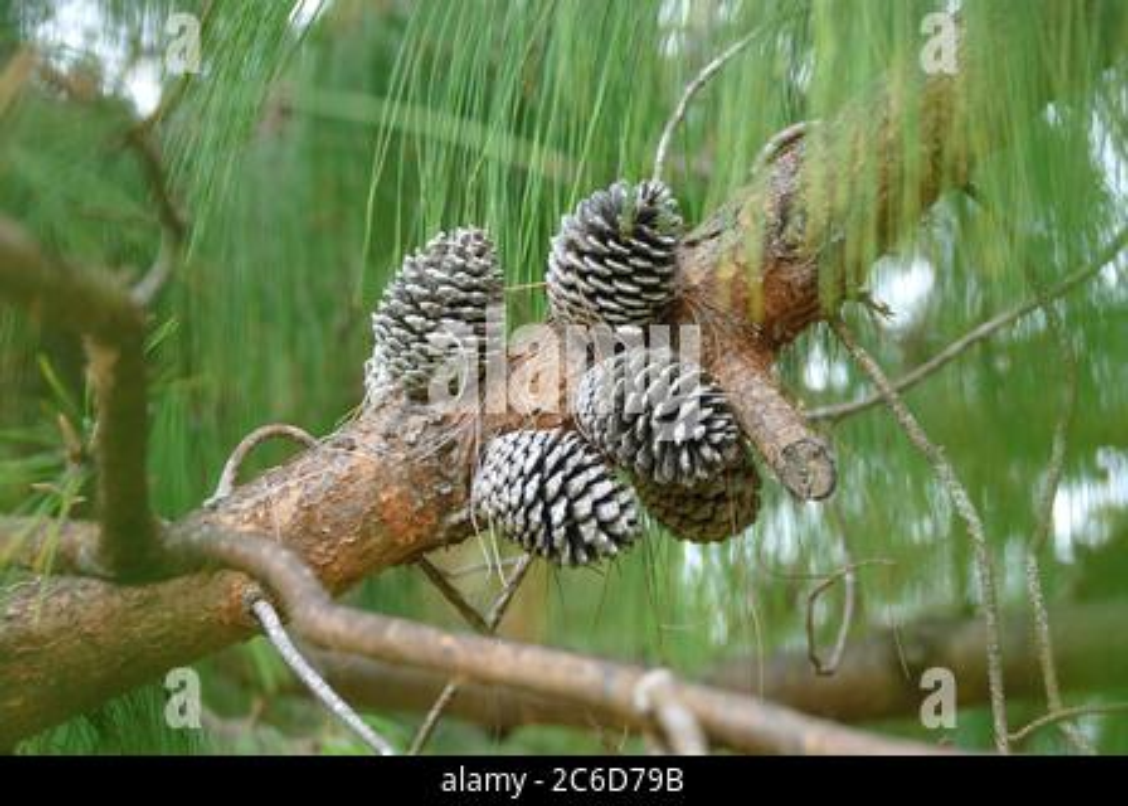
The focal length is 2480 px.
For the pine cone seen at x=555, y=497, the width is 5.6 centimeters.
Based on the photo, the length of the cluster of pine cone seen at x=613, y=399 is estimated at 18.4 centimeters.
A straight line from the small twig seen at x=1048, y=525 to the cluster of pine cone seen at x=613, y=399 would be 24.4 centimeters long.
